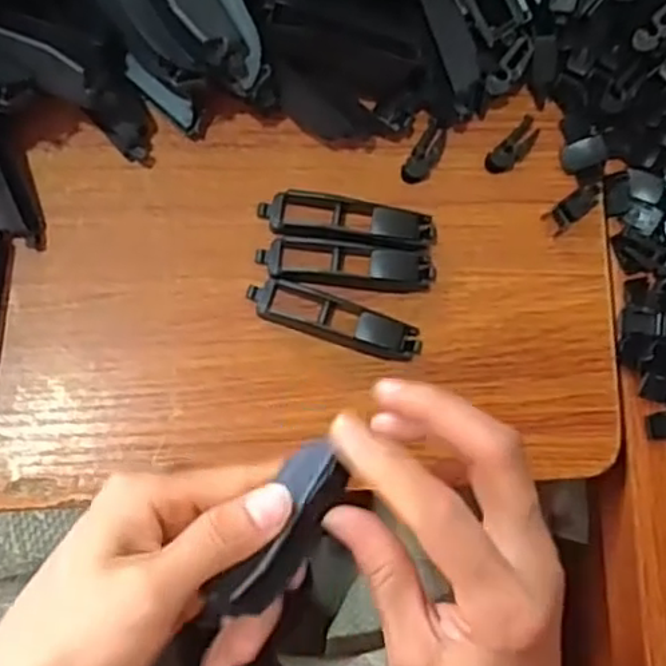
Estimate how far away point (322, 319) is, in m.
0.338
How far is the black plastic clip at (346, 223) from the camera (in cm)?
34.8
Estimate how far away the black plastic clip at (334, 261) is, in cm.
34.7
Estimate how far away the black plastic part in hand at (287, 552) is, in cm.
27.2
